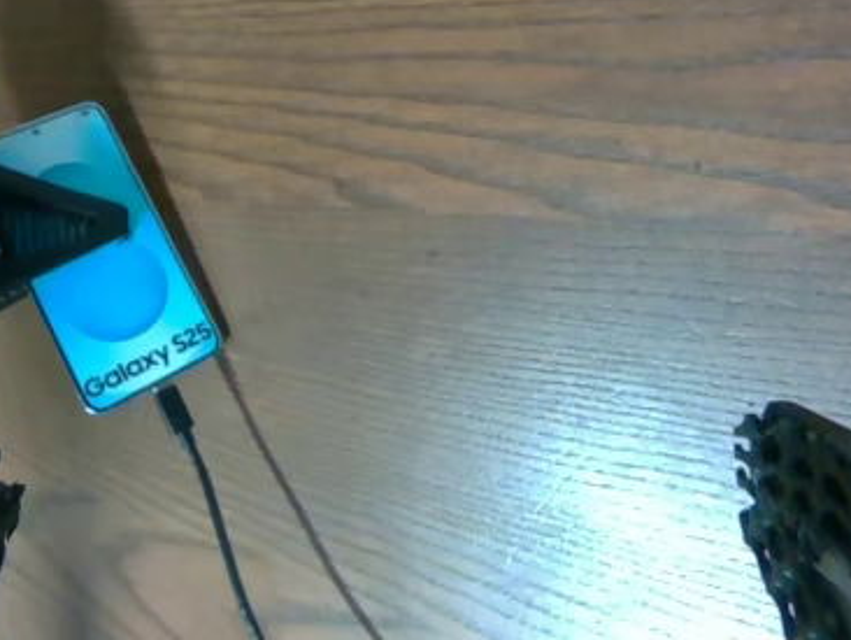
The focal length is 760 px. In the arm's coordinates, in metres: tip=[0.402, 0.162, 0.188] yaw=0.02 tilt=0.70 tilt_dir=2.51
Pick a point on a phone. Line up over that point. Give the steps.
Phone: at (126, 313)
Going straight down, the gripper lands at: (669, 307)
Error right in the image: about -0.236 m
Error up in the image: about -0.019 m
Image right, in the arm's axes = (cos(yaw), sin(yaw)) = (cos(0.02), sin(0.02)) = (1.000, 0.020)
Image up, in the arm's axes = (-sin(yaw), cos(yaw)) = (-0.020, 1.000)
Move = error right * image right + error up * image up = -0.236 * (1.000, 0.020) + (-0.019) * (-0.020, 1.000) = (-0.236, -0.024) m
Goal = tip + move = (0.402, 0.162) + (-0.236, -0.024) = (0.166, 0.138) m
Length of the move = sqrt((-0.236)^2 + (-0.024)^2) = 0.237 m
Lined up before the move (within 0.02 m)? 0.237 >= 0.02, so no
